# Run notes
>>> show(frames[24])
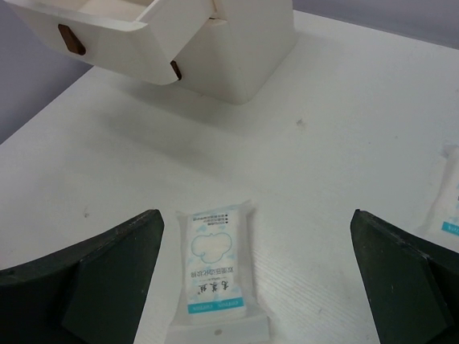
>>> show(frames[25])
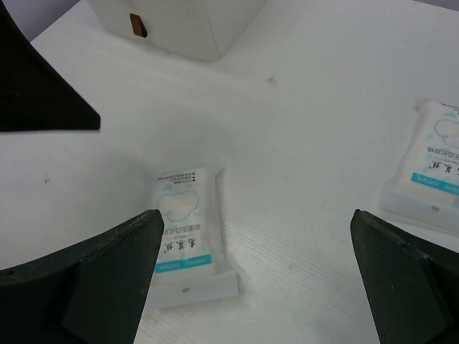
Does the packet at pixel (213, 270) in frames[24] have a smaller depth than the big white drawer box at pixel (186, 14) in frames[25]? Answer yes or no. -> Yes
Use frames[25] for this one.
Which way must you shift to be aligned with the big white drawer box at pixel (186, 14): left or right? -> left
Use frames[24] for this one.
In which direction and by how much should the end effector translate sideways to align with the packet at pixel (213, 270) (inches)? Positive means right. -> -1.8
